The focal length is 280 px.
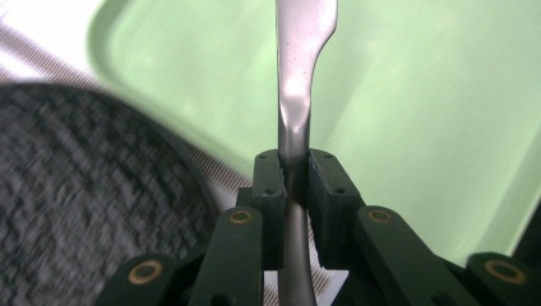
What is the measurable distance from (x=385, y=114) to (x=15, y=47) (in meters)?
0.23

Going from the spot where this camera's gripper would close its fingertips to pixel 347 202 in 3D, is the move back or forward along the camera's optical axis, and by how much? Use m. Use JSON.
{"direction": "back", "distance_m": 0.040}

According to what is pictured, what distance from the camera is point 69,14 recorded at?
0.17m

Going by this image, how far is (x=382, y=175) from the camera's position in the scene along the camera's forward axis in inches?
6.39

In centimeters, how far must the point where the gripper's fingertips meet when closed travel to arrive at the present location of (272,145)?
5.2

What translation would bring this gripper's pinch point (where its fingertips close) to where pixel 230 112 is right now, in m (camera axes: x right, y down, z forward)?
(-0.034, -0.032, 0.052)

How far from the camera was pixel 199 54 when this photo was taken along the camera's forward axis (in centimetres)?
16.9

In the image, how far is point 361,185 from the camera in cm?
16.2

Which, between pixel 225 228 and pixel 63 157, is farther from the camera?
pixel 63 157

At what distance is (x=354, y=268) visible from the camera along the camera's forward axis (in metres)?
0.07

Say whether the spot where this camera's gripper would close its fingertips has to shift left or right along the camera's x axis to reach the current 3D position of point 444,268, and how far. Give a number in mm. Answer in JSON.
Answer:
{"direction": "right", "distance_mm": 23}

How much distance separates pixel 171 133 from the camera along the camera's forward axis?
14.4 centimetres

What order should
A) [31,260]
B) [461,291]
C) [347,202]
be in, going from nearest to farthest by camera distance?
1. [461,291]
2. [347,202]
3. [31,260]

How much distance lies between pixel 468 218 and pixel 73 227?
22.4 centimetres

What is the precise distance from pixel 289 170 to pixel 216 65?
0.330ft

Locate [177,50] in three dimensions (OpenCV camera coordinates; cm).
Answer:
(-5.7, -6.3, 16.9)

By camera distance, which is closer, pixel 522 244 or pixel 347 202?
pixel 347 202

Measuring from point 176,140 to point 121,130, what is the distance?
3.2 cm

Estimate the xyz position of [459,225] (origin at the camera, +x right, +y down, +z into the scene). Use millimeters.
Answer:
(110, 42, 160)

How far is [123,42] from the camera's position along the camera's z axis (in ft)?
0.56

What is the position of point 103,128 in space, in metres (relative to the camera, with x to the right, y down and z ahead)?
(-0.090, -0.014, 0.149)

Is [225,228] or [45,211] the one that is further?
[45,211]

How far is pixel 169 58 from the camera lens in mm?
169

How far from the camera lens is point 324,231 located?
0.251ft

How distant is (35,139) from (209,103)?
9.7 centimetres

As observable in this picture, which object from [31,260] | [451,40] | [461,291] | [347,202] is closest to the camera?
[461,291]
